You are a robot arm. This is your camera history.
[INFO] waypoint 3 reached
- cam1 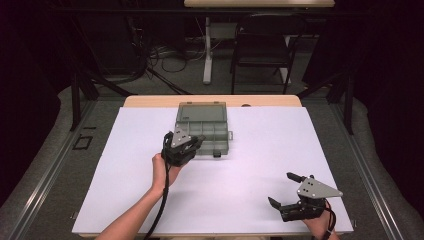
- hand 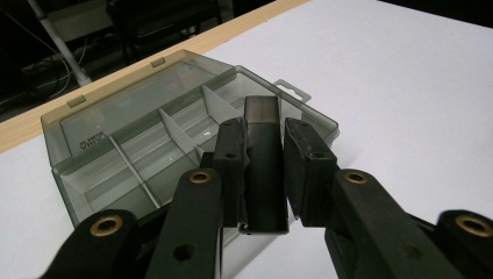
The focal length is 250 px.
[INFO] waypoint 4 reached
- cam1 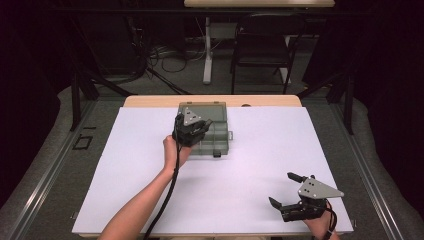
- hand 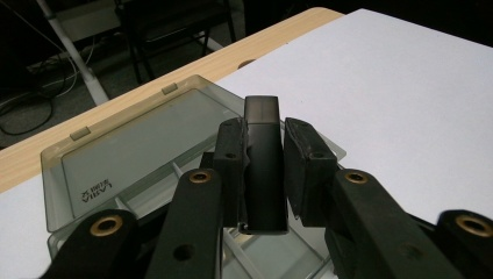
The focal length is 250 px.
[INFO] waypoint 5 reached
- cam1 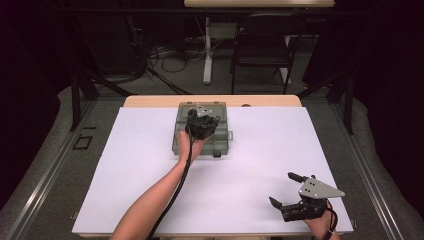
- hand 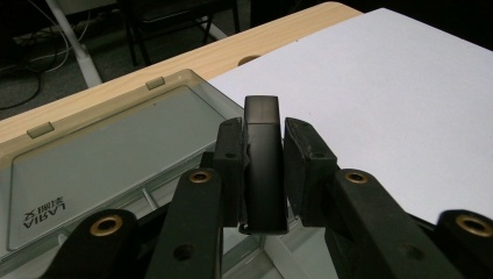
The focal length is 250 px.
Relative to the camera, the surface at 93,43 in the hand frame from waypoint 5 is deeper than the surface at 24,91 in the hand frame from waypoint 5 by 0.246 m.
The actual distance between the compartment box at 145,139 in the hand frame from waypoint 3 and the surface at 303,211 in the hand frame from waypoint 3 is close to 0.201 m.
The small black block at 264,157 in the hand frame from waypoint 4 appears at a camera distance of 0.103 m.
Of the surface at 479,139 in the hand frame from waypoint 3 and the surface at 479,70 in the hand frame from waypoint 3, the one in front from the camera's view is the surface at 479,139 in the hand frame from waypoint 3.
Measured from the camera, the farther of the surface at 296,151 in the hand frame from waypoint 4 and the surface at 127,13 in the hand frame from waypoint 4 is the surface at 127,13 in the hand frame from waypoint 4.
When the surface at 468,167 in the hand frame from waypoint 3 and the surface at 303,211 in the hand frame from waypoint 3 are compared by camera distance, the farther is the surface at 468,167 in the hand frame from waypoint 3.
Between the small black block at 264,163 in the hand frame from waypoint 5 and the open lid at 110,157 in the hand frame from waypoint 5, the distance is 0.168 m.
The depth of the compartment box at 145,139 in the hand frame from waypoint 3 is 0.244 m.
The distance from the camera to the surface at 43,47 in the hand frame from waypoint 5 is 1.464 m.
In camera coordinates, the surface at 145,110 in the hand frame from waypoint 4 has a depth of 0.305 m.
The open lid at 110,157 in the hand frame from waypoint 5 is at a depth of 0.215 m.
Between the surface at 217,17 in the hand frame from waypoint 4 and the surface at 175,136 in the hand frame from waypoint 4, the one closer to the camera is the surface at 175,136 in the hand frame from waypoint 4.
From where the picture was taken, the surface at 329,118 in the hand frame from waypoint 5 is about 0.251 m away.
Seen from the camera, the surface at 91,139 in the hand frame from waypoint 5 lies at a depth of 0.229 m.
